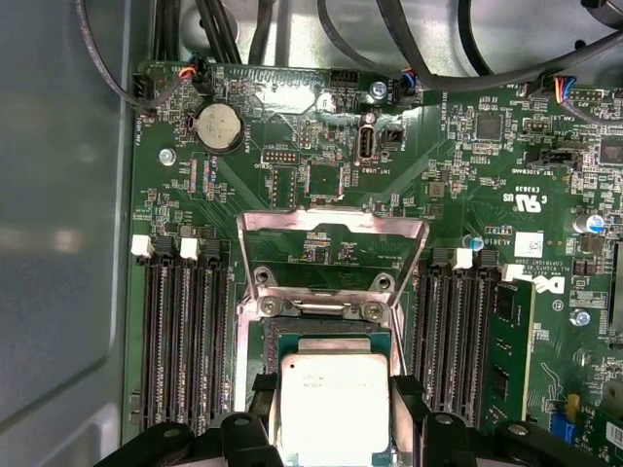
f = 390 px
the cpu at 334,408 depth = 5.6 inches.
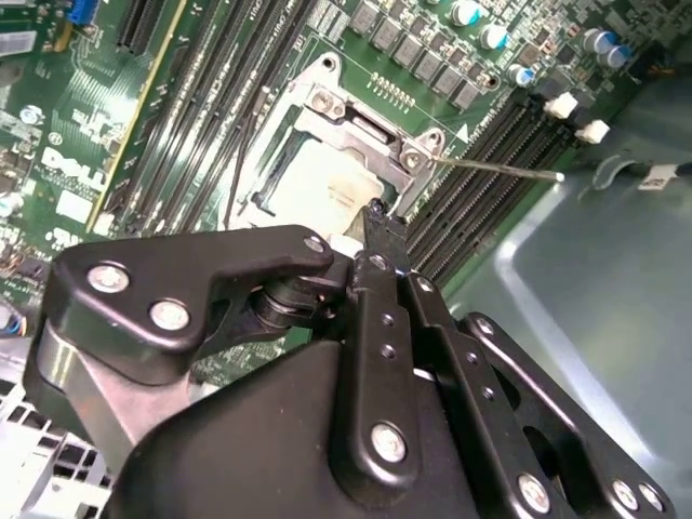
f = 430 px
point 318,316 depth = 4.5 inches.
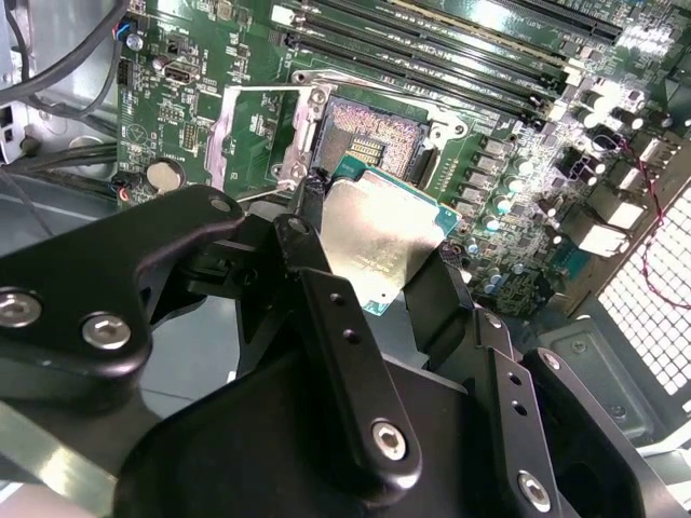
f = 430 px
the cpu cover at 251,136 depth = 9.8 inches.
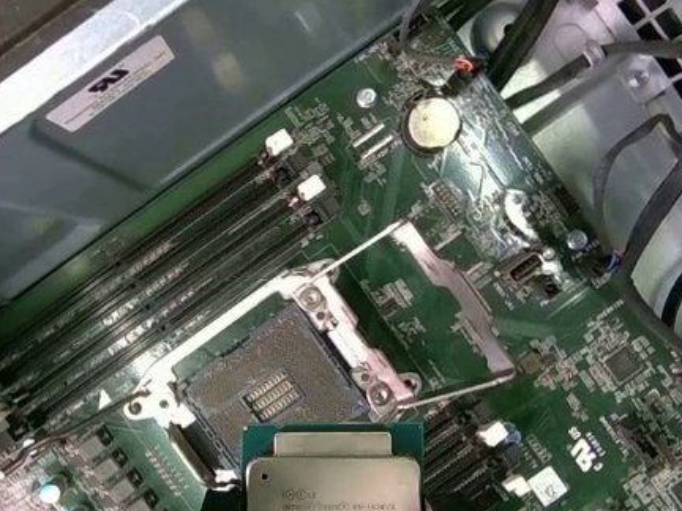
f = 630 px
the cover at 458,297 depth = 9.9 inches.
